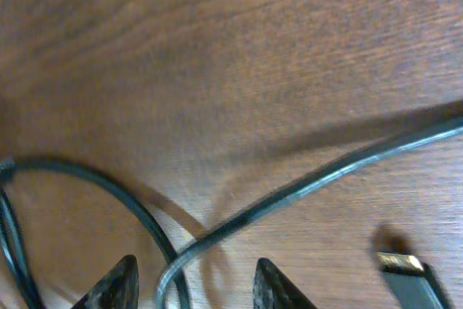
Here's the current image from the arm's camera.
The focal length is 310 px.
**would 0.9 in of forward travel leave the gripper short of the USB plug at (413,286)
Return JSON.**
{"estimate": false}

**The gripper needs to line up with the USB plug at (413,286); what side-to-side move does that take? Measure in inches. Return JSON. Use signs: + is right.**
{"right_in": 3.1}

